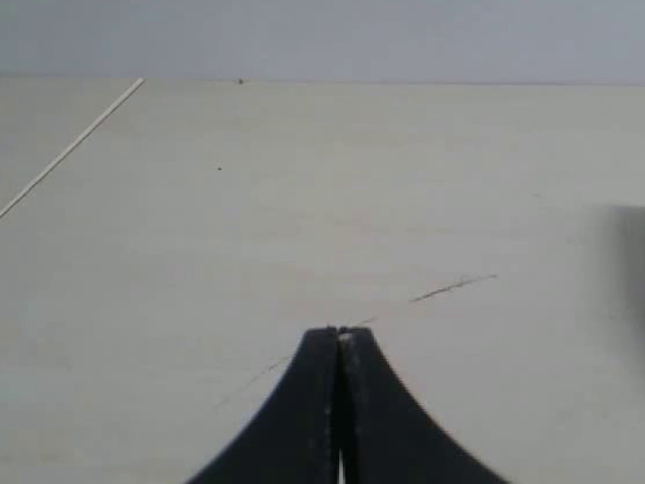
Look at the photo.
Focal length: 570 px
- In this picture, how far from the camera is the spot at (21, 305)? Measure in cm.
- 38.6 cm
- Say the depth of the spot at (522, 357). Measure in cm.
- 32.8 cm
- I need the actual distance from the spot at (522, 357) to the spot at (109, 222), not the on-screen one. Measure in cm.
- 31.8 cm
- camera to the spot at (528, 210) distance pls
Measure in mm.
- 437 mm
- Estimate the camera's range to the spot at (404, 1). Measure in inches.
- 22.0 in
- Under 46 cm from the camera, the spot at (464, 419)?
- yep
